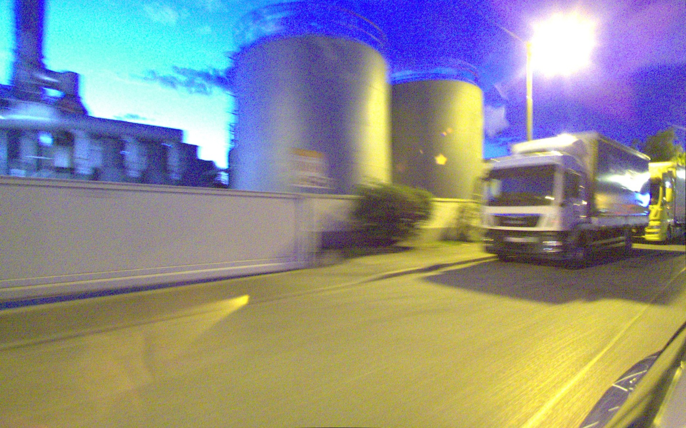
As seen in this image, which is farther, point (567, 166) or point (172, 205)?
point (567, 166)

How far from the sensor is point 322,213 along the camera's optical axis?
36.6 feet

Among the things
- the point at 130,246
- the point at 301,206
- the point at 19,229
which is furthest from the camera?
the point at 301,206

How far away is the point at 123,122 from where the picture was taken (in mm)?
21008

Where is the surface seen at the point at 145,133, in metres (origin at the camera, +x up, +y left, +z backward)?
(4.50, 11.80, -21.77)

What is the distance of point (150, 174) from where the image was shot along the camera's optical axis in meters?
22.7

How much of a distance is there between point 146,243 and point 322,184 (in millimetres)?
5571

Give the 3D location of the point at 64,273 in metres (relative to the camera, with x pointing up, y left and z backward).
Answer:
(-1.06, 4.72, -6.11)

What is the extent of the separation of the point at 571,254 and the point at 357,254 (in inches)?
225

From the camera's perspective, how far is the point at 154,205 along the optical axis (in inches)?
278

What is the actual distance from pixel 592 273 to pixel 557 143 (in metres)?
3.78

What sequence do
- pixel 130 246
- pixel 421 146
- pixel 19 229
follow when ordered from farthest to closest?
pixel 421 146
pixel 130 246
pixel 19 229

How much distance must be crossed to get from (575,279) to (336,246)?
6.22 metres

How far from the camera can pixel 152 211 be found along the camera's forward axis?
276 inches

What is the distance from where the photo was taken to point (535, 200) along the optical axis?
9506 millimetres

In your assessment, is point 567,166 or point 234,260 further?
point 567,166

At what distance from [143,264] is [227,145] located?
1125cm

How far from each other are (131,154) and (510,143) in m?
20.5

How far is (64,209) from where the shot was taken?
6119 millimetres

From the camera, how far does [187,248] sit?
294 inches

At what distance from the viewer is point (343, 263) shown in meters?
9.42

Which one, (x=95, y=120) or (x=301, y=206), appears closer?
(x=301, y=206)

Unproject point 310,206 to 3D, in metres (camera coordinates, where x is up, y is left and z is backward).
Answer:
(0.11, 0.85, -10.86)
